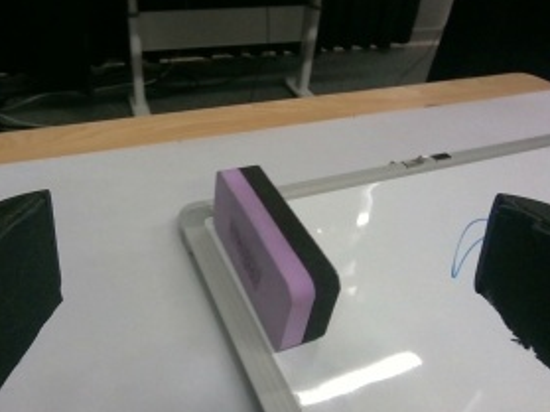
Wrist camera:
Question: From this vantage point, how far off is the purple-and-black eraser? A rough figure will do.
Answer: About 21 cm.

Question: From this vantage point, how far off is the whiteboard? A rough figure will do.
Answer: About 23 cm.

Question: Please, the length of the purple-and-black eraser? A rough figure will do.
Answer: It's 11 cm long.

